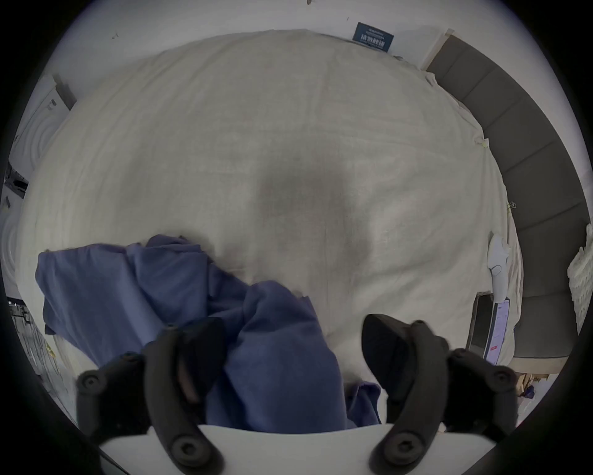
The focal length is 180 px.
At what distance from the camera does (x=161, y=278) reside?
109mm

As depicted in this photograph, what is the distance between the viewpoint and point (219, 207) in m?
0.157

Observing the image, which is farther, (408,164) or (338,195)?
(408,164)

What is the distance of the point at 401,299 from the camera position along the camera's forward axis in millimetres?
157

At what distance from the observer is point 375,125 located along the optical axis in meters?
0.205

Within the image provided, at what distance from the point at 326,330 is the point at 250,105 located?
284 mm

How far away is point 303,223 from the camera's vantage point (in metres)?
0.162

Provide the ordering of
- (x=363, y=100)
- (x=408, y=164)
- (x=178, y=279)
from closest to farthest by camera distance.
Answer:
(x=178, y=279)
(x=408, y=164)
(x=363, y=100)

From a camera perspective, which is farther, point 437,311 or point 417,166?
point 417,166

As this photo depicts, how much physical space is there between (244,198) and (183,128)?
5.91 inches

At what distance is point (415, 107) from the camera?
0.241 m

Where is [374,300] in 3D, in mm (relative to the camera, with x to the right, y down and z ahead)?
(75, 61, 154)

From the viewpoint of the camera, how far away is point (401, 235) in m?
0.171

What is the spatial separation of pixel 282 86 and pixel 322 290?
29.5cm

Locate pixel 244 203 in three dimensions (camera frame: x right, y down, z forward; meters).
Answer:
(-0.050, -0.033, 0.160)

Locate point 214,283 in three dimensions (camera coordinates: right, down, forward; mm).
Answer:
(-68, 37, 132)

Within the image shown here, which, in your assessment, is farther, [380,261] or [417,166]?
[417,166]

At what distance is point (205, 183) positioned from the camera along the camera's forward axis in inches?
6.32

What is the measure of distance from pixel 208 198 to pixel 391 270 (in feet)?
0.651

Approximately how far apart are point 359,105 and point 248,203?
0.767 feet

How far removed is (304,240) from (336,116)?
18.0 cm

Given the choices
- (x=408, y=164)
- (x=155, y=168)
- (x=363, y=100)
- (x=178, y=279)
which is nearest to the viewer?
(x=178, y=279)

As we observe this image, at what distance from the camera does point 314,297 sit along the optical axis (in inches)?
5.86
